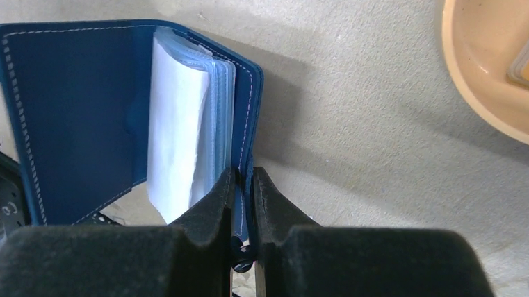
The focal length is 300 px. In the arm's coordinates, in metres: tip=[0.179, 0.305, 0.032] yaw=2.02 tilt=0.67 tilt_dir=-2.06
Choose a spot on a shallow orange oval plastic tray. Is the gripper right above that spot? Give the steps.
Shallow orange oval plastic tray: at (486, 25)
Where the gripper would land: (262, 155)
Offset right in the picture ≈ 0.088 m
Offset up in the picture ≈ 0.069 m
Picture right, in the arm's axes = (cos(yaw), sin(yaw)) = (cos(2.02), sin(2.02)) = (-0.434, 0.901)
Picture up, in the arm's axes = (-sin(yaw), cos(yaw)) = (-0.901, -0.434)
Move = offset right × picture right + offset up × picture up = 0.088 × (-0.434, 0.901) + 0.069 × (-0.901, -0.434) = (-0.100, 0.049) m
Target = tip + move = (0.179, 0.305) + (-0.100, 0.049) = (0.079, 0.354) m
Length of the move = √((-0.100)² + 0.049²) = 0.111 m
Lined up (within 0.02 m)? 0.111 ≥ 0.02, so no
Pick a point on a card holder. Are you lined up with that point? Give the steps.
Card holder: at (73, 66)
Where the gripper would land: (262, 155)
Offset right in the picture ≈ -0.063 m
Offset up in the picture ≈ 0.053 m
Picture right, in the arm's axes = (cos(yaw), sin(yaw)) = (cos(2.02), sin(2.02)) = (-0.434, 0.901)
Picture up, in the arm's axes = (-sin(yaw), cos(yaw)) = (-0.901, -0.434)
Move = offset right × picture right + offset up × picture up = -0.063 × (-0.434, 0.901) + 0.053 × (-0.901, -0.434) = (-0.020, -0.080) m
Target = tip + move = (0.179, 0.305) + (-0.020, -0.080) = (0.159, 0.225) m
Length of the move = √((-0.020)² + (-0.080)²) = 0.082 m
Lined up (within 0.02 m)? 0.082 ≥ 0.02, so no
